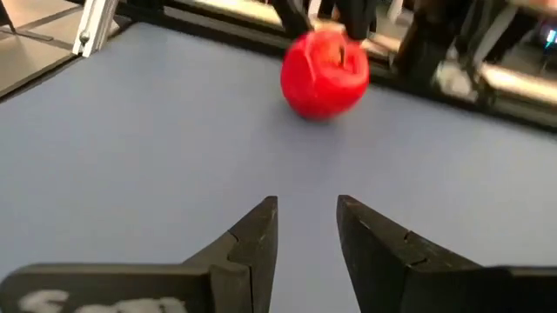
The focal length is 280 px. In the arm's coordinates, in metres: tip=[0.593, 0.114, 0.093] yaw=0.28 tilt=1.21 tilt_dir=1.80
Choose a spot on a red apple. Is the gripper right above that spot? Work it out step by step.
Red apple: pixel (325, 73)
Going straight down, the gripper lands at: (276, 293)
Offset right in the picture ≈ 0.030 m
Offset up in the picture ≈ 0.157 m
Picture right, in the arm's axes = (cos(yaw), sin(yaw)) = (cos(0.28), sin(0.28)) = (0.961, 0.276)
Picture up, in the arm's axes = (-sin(yaw), cos(yaw)) = (-0.276, 0.961)
Move = offset right × picture right + offset up × picture up = 0.030 × (0.961, 0.276) + 0.157 × (-0.276, 0.961) = (-0.015, 0.159) m
New position = tip + move = (0.593, 0.114) + (-0.015, 0.159) = (0.578, 0.273) m
Length of the move = √((-0.015)² + 0.159²) = 0.160 m
Lined up (within 0.02 m)? 0.160 ≥ 0.02, so no
